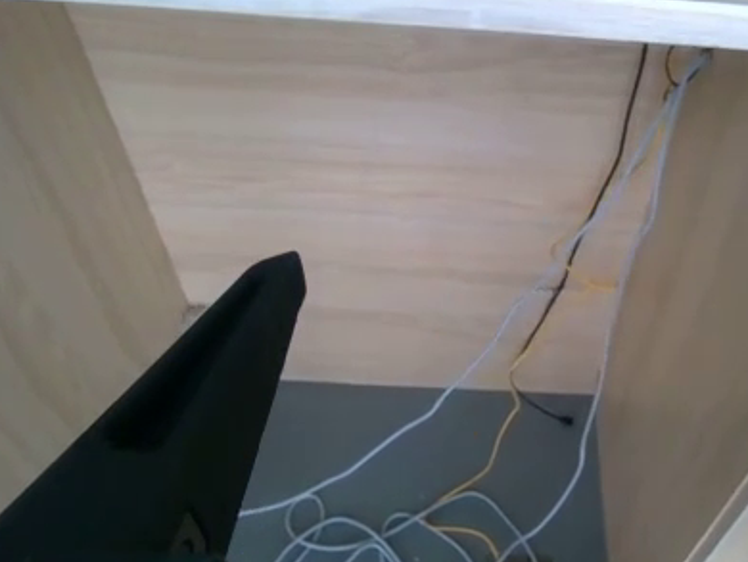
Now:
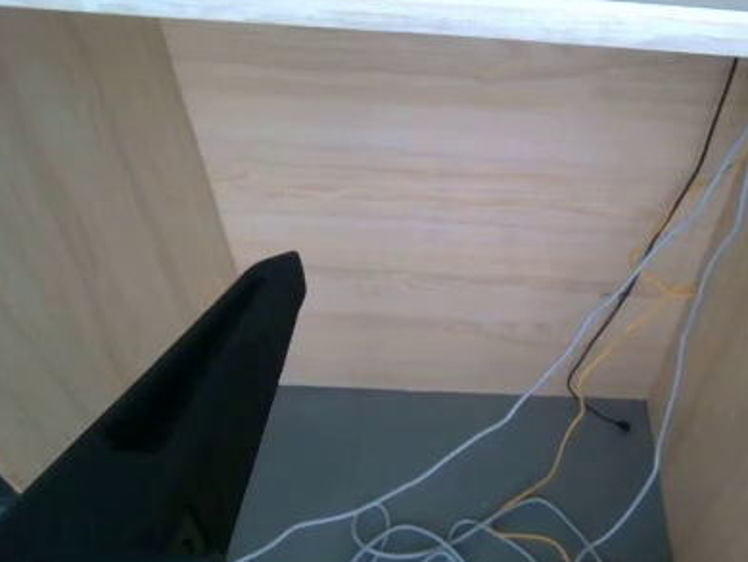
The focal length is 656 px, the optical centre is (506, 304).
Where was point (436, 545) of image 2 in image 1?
[368, 538]
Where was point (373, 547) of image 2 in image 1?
[305, 539]
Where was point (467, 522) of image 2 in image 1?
[401, 515]
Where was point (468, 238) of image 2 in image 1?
[396, 231]
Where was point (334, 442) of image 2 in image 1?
[274, 434]
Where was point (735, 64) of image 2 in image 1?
[644, 54]
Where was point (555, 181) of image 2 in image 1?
[476, 173]
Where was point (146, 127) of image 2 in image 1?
[52, 115]
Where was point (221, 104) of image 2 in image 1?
[137, 94]
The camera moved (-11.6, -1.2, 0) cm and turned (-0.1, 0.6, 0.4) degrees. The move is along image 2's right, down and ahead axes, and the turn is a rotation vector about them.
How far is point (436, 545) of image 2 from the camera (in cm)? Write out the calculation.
In image 1: (368, 538)
Lens distortion: small
Without the rotation = (368, 538) rotated by (0.1, -0.6, -0.4) degrees = (363, 538)
Shift in x = 363 - 436 = -73 px
Pixels from centre = 363 - 506 = -143 px
Depth = (focal length * move right - pixels from centre * move ahead) / shift = (656 * (-11.6) - (-143) * 0) / (-73) = (-7609.6 - 0) / (-73) = -7609.6 / (-73) = 104.2 cm
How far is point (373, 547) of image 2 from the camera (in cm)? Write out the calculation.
In image 1: (305, 539)
Lens distortion: small
Without the rotation = (305, 539) rotated by (0.1, -0.6, -0.4) degrees = (299, 540)
Shift in x = 299 - 373 = -74 px
Pixels from centre = 299 - 506 = -207 px
Depth = (focal length * move right - pixels from centre * move ahead) / shift = (656 * (-11.6) - (-207) * 0) / (-74) = (-7609.6 - 0) / (-74) = -7609.6 / (-74) = 102.8 cm
